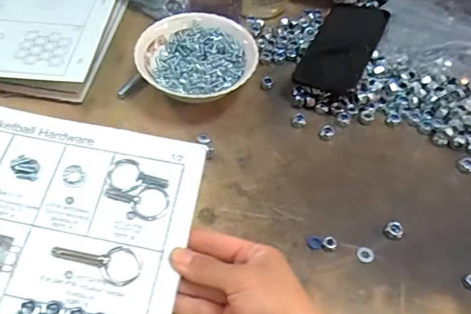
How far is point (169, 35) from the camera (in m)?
0.535
